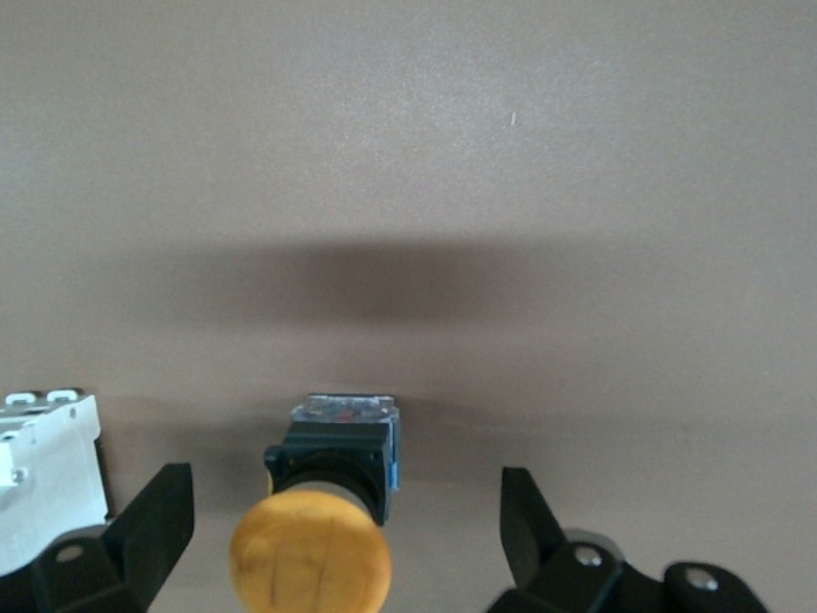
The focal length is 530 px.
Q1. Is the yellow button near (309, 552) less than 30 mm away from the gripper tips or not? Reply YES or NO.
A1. NO

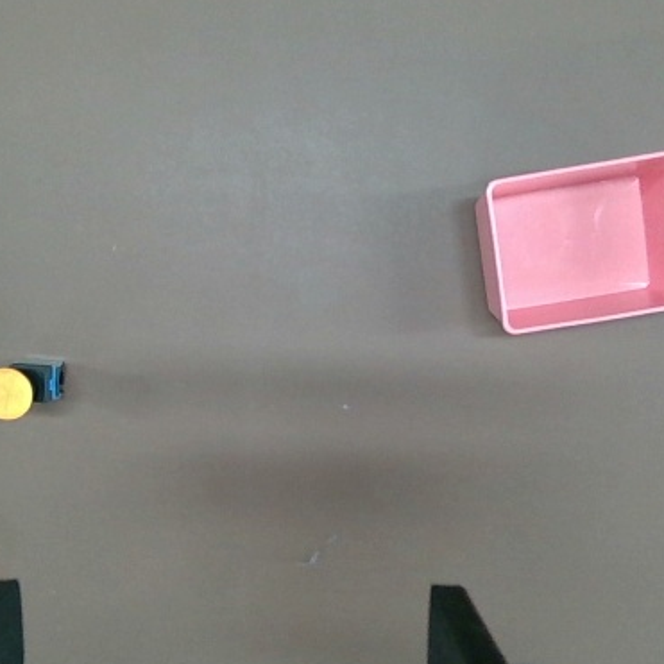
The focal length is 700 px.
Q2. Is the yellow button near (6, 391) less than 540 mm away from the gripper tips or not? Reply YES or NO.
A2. YES

